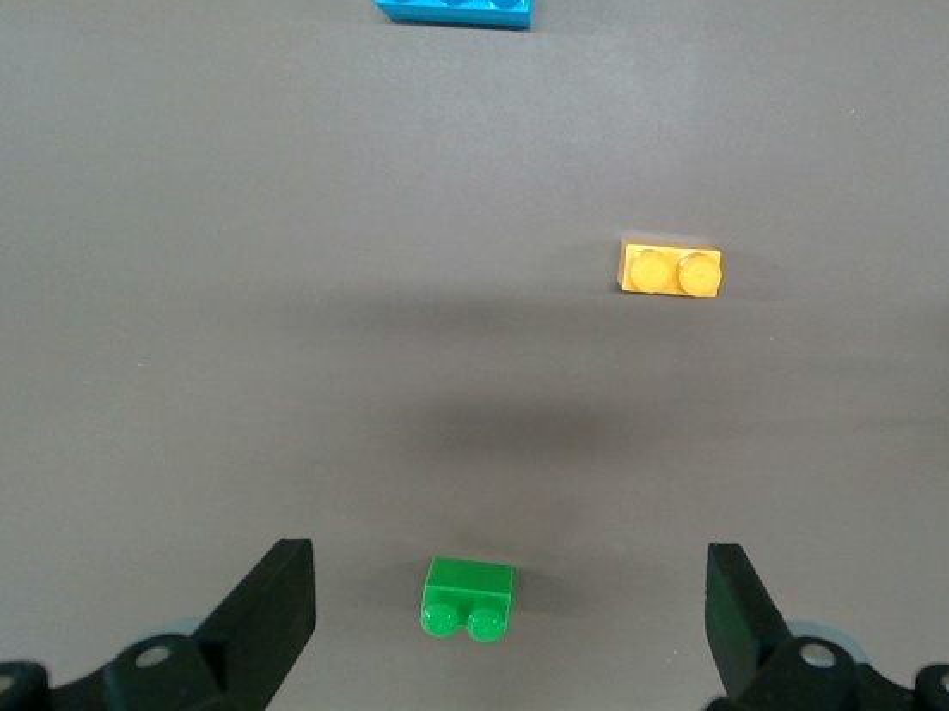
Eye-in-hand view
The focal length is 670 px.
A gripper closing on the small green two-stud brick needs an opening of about 0.064 metres.
